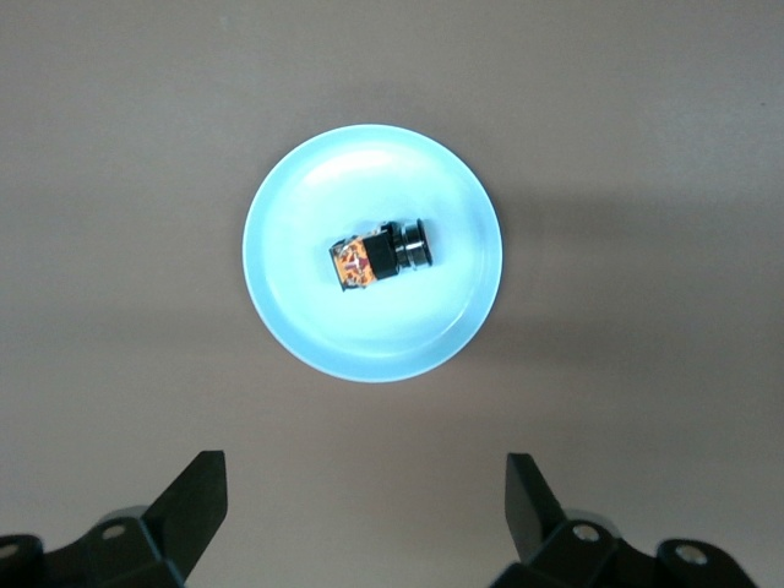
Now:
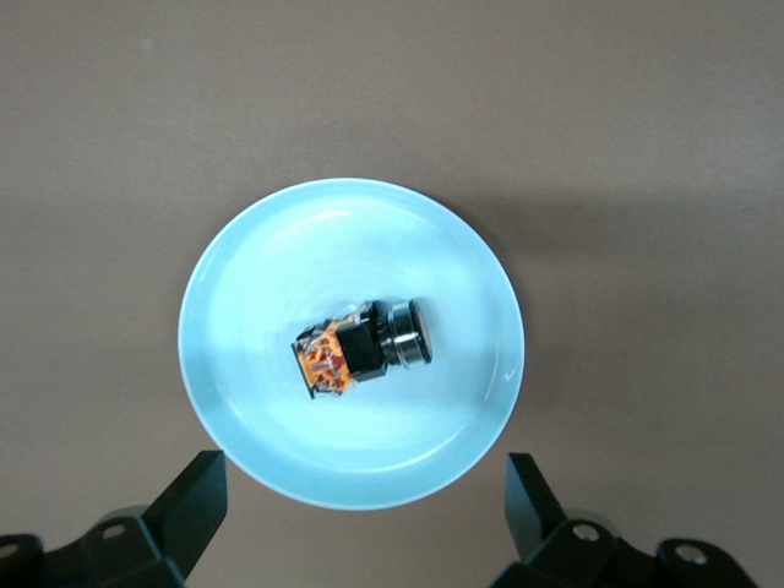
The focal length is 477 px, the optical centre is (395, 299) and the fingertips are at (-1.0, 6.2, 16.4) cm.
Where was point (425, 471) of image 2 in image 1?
[421, 356]
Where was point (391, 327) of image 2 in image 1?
[403, 238]
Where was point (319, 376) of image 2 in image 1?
[348, 274]
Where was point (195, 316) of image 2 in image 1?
[255, 230]
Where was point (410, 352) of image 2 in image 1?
[418, 255]
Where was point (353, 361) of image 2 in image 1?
[375, 263]
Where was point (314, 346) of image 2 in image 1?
[345, 250]
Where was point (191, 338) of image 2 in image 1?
[252, 247]
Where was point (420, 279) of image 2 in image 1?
[426, 206]
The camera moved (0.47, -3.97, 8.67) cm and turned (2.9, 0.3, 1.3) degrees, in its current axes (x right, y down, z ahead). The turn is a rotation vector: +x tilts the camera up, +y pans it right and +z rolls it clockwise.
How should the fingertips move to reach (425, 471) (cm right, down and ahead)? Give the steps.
Same point in image 1: (421, 356)
Lens distortion: small
Without the rotation = (421, 356) rotated by (-2.9, -0.3, -1.3) degrees = (420, 380)
Disparity in y = 380 − 471 = -91 px
Pixels from centre = 380 − 299 = 81 px
Depth = (focal length × move down − pixels from centre × move ahead) / disparity = (477 × (-3.97) − 81 × 8.67) / (-91) = (-1893.69 − 702.27) / (-91) = -2595.96 / (-91) = 28.5 cm
Right of the camera = (x − centre x) × depth / focal length = (425 − 395) × 28.5 / 477 = 1.8 cm
Down from the camera = (y − centre y) × depth / focal length = (471 − 299) × 28.5 / 477 = 10.3 cm
Offset = (right, down, depth) − fingertips = (1.8, 10.3, 28.5) − (-1.0, 6.2, 16.4) = (2.8, 4.1, 12.1) cm
Would the fingertips close on that exact spot? no
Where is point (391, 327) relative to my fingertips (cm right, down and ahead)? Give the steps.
Same point in image 1: (403, 238)
Lens distortion: small
Without the rotation = (403, 238) rotated by (-2.9, -0.3, -1.3) degrees = (399, 262)
Disparity in y = 262 − 327 = -65 px
Pixels from centre = 262 − 299 = -37 px
Depth = (focal length × move down − pixels from centre × move ahead) / disparity = (477 × (-3.97) − (-37) × 8.67) / (-65) = (-1893.69 − (-320.79)) / (-65) = -1572.9 / (-65) = 24.2 cm
Right of the camera = (x − centre x) × depth / focal length = (391 − 395) × 24.2 / 477 = -0.2 cm
Down from the camera = (y − centre y) × depth / focal length = (327 − 299) × 24.2 / 477 = 1.4 cm
Offset = (right, down, depth) − fingertips = (-0.2, 1.4, 24.2) − (-1.0, 6.2, 16.4) = (0.8, -4.8, 7.8) cm
Would the fingertips close on that exact spot? no
